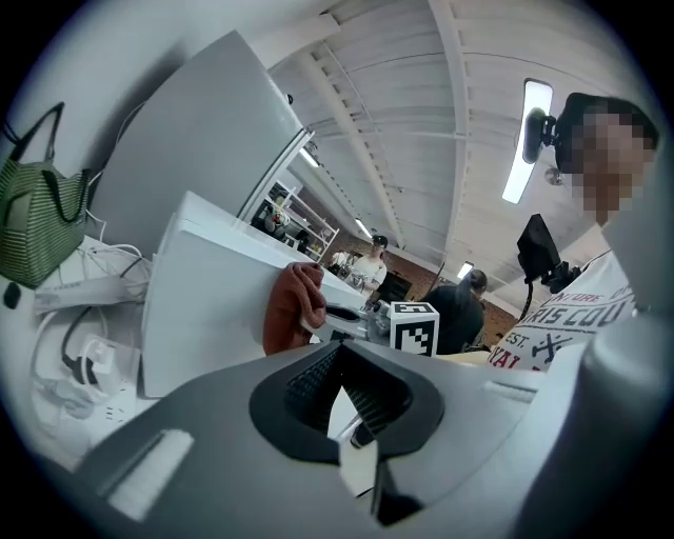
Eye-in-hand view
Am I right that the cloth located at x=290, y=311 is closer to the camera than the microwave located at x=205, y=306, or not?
No.
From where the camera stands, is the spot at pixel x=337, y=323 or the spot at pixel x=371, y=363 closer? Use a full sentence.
Checking the spot at pixel x=337, y=323 against the spot at pixel x=371, y=363, the one with less depth is the spot at pixel x=371, y=363.
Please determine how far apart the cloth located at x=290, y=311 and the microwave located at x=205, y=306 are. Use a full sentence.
The vector from the cloth located at x=290, y=311 to the microwave located at x=205, y=306 has a length of 9.9 cm.
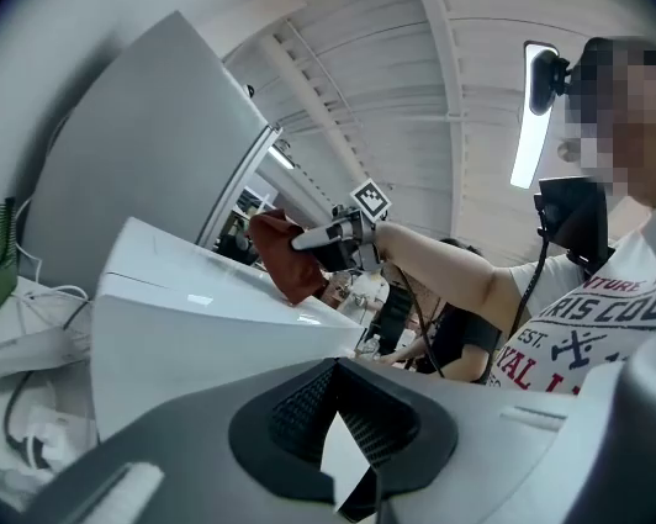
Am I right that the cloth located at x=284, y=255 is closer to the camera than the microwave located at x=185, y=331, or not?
No.
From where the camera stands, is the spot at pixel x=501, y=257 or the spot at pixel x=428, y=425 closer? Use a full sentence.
Checking the spot at pixel x=501, y=257 against the spot at pixel x=428, y=425, the one with less depth is the spot at pixel x=428, y=425.
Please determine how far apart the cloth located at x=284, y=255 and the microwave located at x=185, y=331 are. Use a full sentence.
The vector from the cloth located at x=284, y=255 to the microwave located at x=185, y=331 has a length of 19.4 cm.
